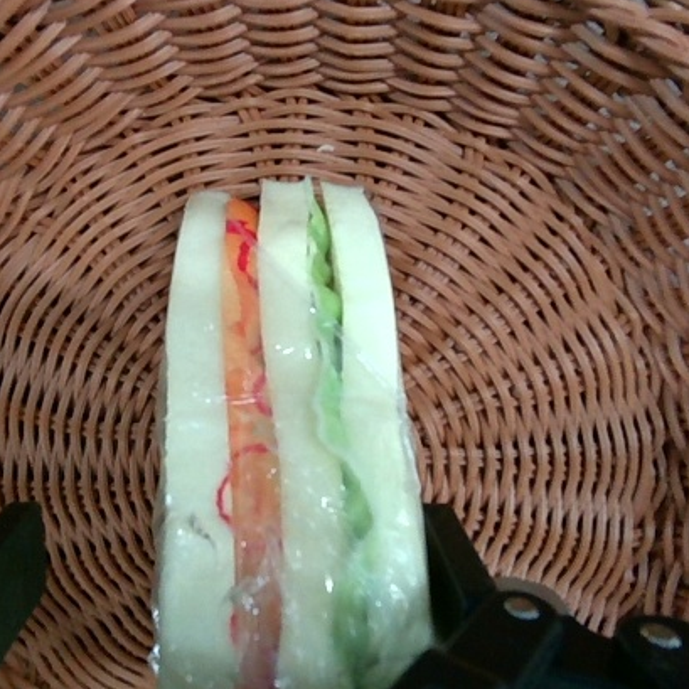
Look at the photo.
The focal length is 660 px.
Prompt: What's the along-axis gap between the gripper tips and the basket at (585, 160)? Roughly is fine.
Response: Around 1 in to go.

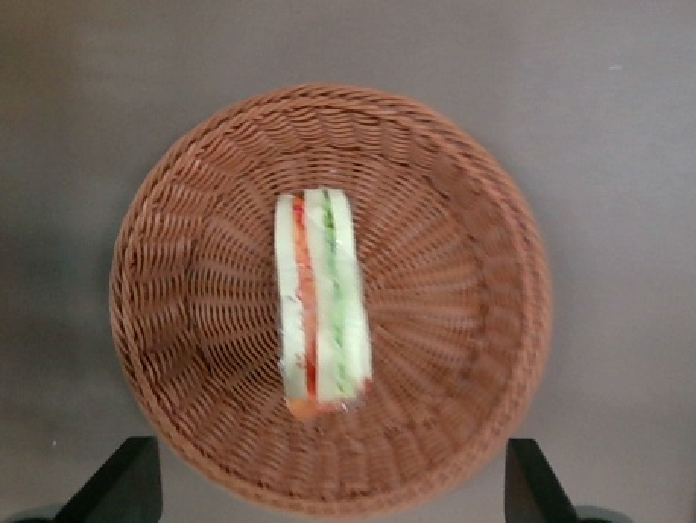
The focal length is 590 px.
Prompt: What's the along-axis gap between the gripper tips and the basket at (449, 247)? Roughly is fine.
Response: Around 10 in to go.

